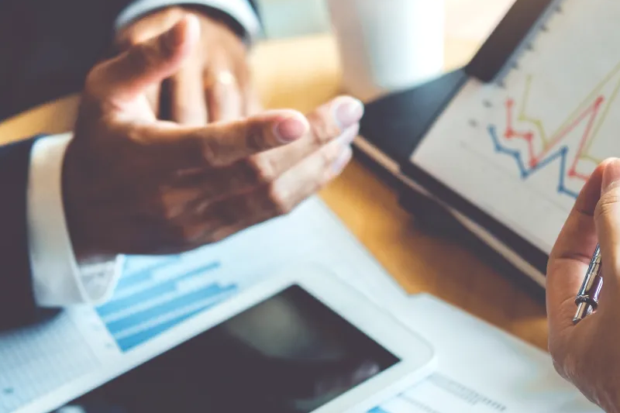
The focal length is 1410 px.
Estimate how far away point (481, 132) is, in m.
0.84
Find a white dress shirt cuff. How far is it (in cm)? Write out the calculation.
Position in the image: (57, 239)
Edges: (36, 142), (77, 304)
Size in the image = √((77 − 36)² + (304 − 142)²) = 167 px
True size ≈ 9.7 cm
Depth = focal length × true size ÷ size in the image = 1410 × 9.7 ÷ 167 = 81.9 cm
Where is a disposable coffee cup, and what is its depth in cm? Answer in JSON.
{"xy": [384, 1], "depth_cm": 89.1}
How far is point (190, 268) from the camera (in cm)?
85.4
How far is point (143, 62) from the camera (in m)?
0.82
